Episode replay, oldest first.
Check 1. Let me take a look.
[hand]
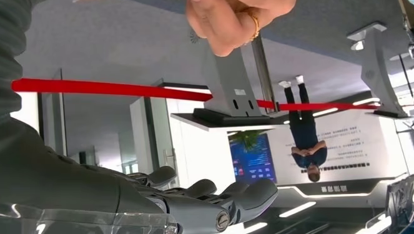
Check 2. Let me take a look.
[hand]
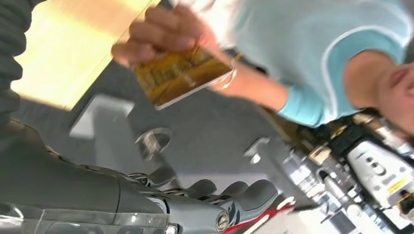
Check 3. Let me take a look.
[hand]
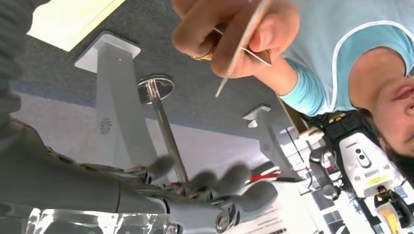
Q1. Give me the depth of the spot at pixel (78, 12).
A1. 1.6 feet.

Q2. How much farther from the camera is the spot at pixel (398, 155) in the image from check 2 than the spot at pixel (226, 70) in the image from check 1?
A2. 1.2 feet.

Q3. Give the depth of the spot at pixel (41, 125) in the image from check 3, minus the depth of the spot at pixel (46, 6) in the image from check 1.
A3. 1.1 feet.

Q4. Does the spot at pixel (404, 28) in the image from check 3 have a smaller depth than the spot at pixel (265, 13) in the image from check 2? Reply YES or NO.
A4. YES.

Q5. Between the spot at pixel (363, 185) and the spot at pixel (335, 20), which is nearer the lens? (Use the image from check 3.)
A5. The spot at pixel (335, 20).

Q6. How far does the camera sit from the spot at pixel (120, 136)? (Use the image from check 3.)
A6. 4.3 feet.

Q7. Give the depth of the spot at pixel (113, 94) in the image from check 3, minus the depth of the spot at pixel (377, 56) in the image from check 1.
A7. -4.6 feet.

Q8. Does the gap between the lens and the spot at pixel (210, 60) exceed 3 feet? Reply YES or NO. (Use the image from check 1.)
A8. YES.

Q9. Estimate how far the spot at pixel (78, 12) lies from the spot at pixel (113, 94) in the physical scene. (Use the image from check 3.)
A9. 3.1 feet.

